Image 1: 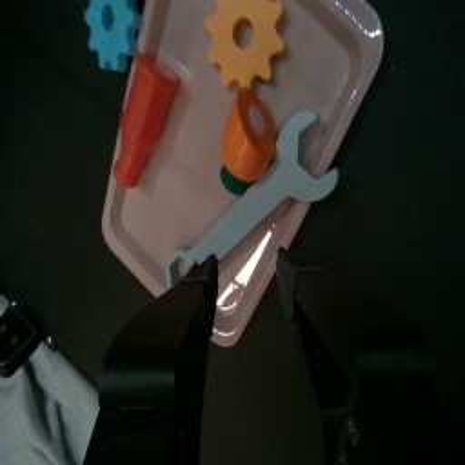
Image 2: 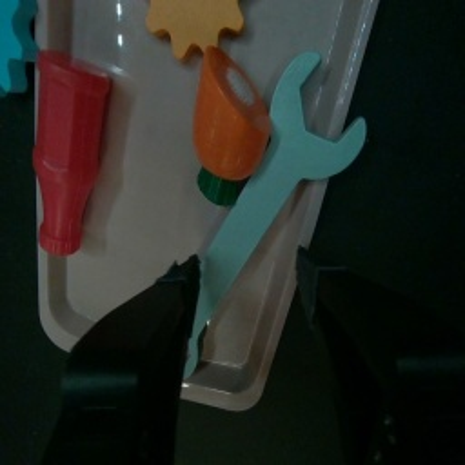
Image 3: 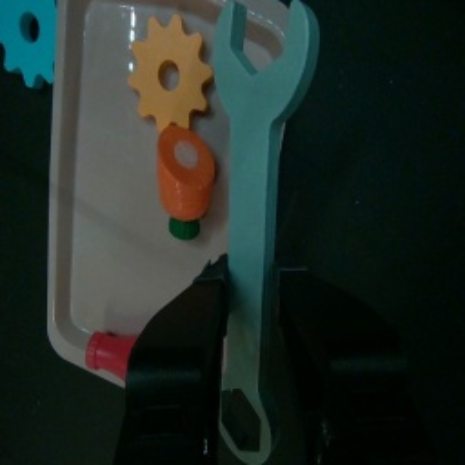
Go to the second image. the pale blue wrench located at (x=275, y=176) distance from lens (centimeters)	14.2
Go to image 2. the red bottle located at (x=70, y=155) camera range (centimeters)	13.4
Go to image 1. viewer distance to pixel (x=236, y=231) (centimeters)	21.8
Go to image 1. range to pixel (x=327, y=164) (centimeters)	18.8
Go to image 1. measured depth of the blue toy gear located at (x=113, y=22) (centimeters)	20.5
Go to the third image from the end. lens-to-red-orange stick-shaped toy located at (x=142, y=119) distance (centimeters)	20.3
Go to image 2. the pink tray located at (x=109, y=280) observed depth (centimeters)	17.8
